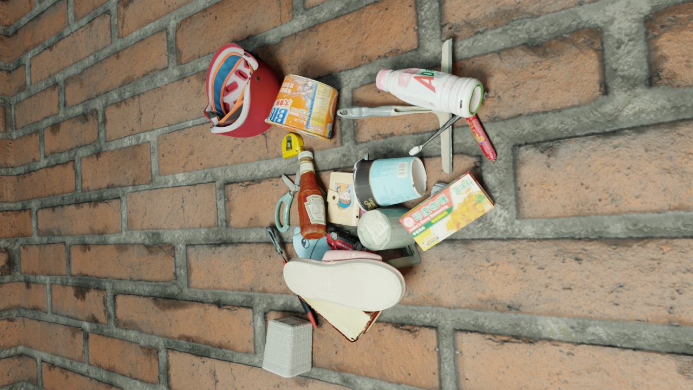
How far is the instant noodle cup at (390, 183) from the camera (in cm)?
97.3
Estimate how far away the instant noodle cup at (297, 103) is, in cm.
108.5
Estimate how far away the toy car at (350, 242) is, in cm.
106.5
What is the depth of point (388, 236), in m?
0.925
